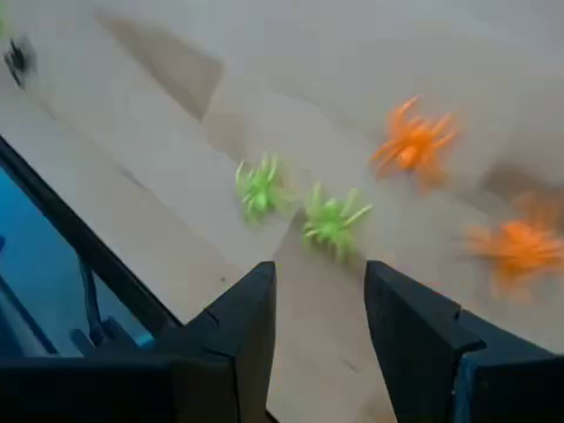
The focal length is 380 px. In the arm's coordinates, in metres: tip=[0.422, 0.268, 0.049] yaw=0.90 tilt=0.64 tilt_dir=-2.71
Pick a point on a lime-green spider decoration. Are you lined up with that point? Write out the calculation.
Lime-green spider decoration: at (330, 222)
Spot straight below the gripper: (386, 248)
Gap right in the picture ≈ -0.024 m
Gap up in the picture ≈ 0.009 m
Picture right, in the arm's axes = (cos(yaw), sin(yaw)) = (cos(0.90), sin(0.90)) = (0.622, 0.783)
Picture up, in the arm's axes = (-sin(yaw), cos(yaw)) = (-0.783, 0.622)
Move = gap right × picture right + gap up × picture up = -0.024 × (0.622, 0.783) + 0.009 × (-0.783, 0.622) = (-0.022, -0.013) m
Target = tip + move = (0.422, 0.268) + (-0.022, -0.013) = (0.400, 0.255) m
Distance to move = √((-0.022)² + (-0.013)²) = 0.026 m
Lined up (within 0.02 m)? 0.026 ≥ 0.02, so no
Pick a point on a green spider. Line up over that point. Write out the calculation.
Green spider: at (260, 189)
Spot straight below the gripper: (386, 248)
Gap right in the picture ≈ -0.060 m
Gap up in the picture ≈ 0.023 m
Picture right, in the arm's axes = (cos(yaw), sin(yaw)) = (cos(0.90), sin(0.90)) = (0.622, 0.783)
Picture up, in the arm's axes = (-sin(yaw), cos(yaw)) = (-0.783, 0.622)
Move = gap right × picture right + gap up × picture up = -0.060 × (0.622, 0.783) + 0.023 × (-0.783, 0.622) = (-0.055, -0.033) m
Target = tip + move = (0.422, 0.268) + (-0.055, -0.033) = (0.367, 0.235) m
Distance to move = √((-0.055)² + (-0.033)²) = 0.064 m
Lined up before the move (within 0.02 m)? 0.064 ≥ 0.02, so no
